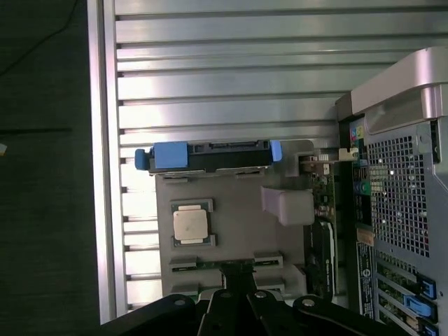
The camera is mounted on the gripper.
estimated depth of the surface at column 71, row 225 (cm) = 118.9
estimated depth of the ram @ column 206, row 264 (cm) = 36.1
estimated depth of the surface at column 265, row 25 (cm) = 38.8
